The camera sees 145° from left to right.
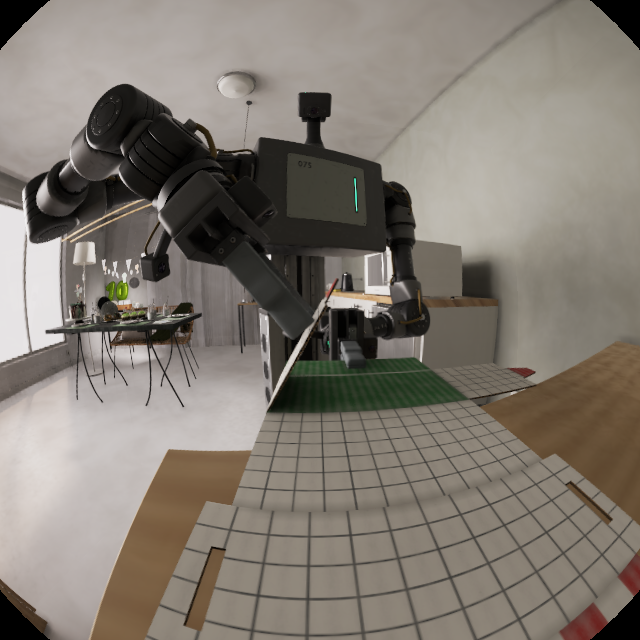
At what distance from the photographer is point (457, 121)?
1.25 meters

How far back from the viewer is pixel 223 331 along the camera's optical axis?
414.3 centimetres

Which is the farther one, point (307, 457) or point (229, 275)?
point (229, 275)

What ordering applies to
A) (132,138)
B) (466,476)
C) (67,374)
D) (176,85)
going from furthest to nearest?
(67,374), (176,85), (132,138), (466,476)

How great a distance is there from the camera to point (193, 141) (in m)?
0.16

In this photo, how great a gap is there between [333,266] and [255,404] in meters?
3.04

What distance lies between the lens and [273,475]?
0.10m

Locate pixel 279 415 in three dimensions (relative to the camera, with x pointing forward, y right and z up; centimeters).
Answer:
(16.7, -2.8, -6.7)

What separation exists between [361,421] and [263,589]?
123 mm

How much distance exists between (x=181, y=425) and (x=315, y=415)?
1890mm

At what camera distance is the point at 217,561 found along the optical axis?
0.333ft

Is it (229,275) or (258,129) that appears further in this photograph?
(229,275)

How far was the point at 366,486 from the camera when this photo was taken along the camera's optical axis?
3.81 inches

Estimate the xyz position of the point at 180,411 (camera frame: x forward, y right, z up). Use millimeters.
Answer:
(1789, -1163, -763)

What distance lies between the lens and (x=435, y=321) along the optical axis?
116.2 cm

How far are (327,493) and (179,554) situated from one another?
0.13 meters

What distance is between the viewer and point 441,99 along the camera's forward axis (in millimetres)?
1317

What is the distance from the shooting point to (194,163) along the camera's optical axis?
0.16m

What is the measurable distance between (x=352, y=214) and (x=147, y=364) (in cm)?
358.0

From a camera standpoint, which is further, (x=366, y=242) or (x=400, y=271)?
(x=400, y=271)

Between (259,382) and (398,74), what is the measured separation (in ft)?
10.07

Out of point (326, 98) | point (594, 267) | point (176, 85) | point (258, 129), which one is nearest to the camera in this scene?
point (326, 98)

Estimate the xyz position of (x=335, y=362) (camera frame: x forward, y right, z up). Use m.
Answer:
(0.292, 0.018, -0.050)
